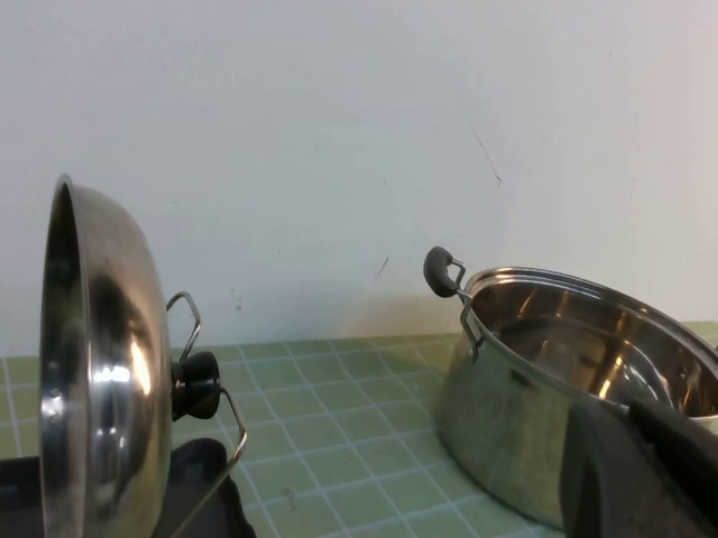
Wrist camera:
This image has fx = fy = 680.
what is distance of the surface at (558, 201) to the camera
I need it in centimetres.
74.8 cm, roughly.
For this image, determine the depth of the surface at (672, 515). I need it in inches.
3.1 in, roughly.
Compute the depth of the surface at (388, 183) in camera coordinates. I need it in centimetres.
65.3 cm, roughly.
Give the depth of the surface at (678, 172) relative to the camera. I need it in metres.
Its depth is about 0.793 m.
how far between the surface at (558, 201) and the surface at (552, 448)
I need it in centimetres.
It comes to 32.4 cm.
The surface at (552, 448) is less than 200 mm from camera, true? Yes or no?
no
